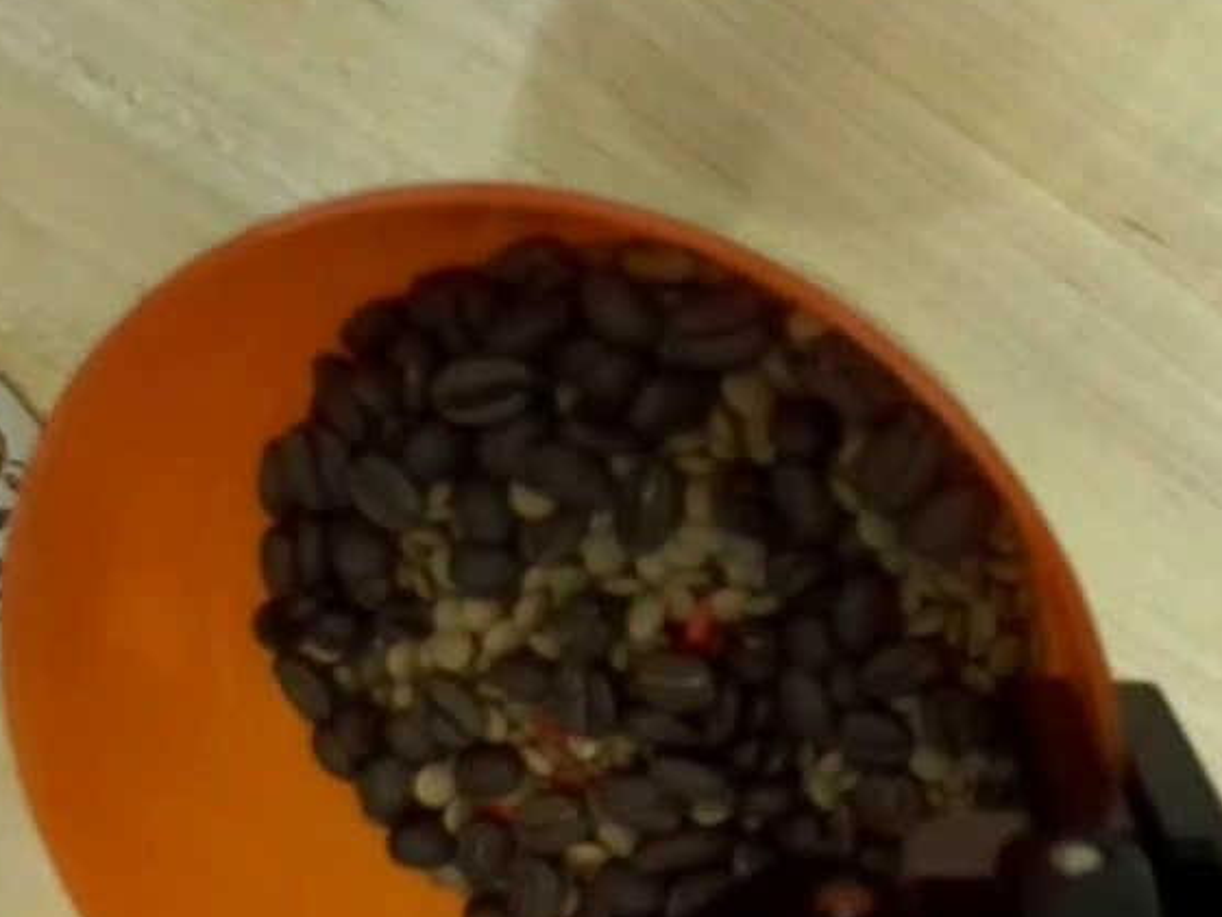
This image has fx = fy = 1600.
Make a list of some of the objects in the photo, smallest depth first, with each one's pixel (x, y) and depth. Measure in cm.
- coffee bean: [669, 404], 18.1 cm
- coffee bean: [480, 390], 18.2 cm
- coffee bean: [804, 504], 18.2 cm
- coffee bean: [865, 606], 18.4 cm
- coffee bean: [571, 478], 18.4 cm
- coffee bean: [648, 510], 18.4 cm
- coffee bean: [504, 451], 18.4 cm
- coffee bean: [870, 739], 18.7 cm
- coffee bean: [887, 802], 18.9 cm
- coffee bean: [382, 488], 19.0 cm
- coffee bean: [478, 569], 19.0 cm
- coffee bean: [676, 682], 19.1 cm
- coffee bean: [632, 800], 19.7 cm
- coffee bean: [689, 848], 19.8 cm
- coffee bean: [547, 824], 20.2 cm
- coffee bean: [484, 850], 20.5 cm
- coffee bean: [421, 841], 20.7 cm

